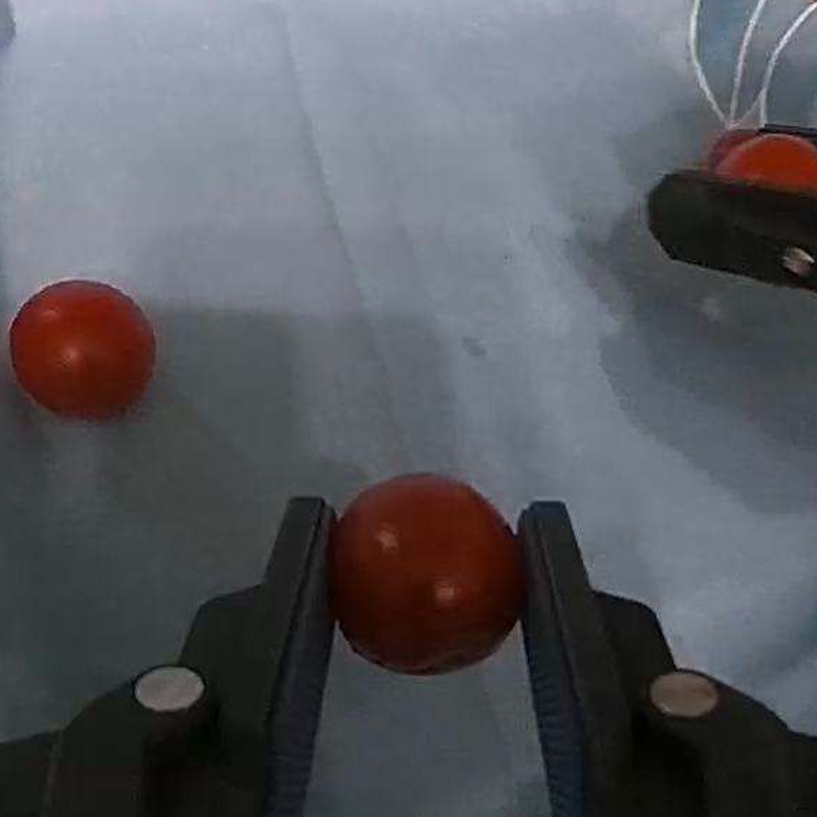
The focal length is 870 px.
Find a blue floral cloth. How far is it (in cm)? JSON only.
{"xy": [295, 17], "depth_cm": 24.7}
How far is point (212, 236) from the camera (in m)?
0.198
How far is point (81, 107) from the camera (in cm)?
20.8
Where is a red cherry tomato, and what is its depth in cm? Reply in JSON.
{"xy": [427, 575], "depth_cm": 10.5}
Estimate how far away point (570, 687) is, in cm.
8.1
